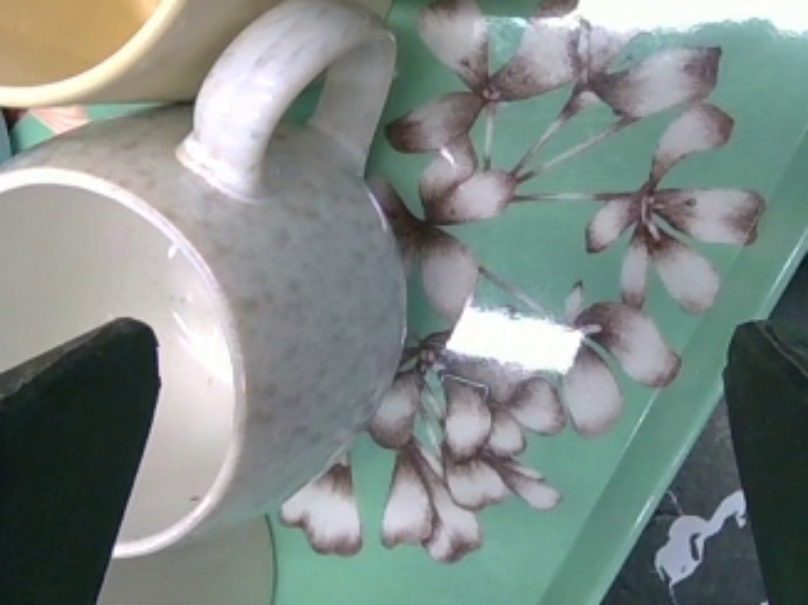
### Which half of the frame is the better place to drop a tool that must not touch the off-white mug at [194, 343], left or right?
Right.

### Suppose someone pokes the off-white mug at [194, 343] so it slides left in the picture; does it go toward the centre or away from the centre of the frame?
Away from the centre.

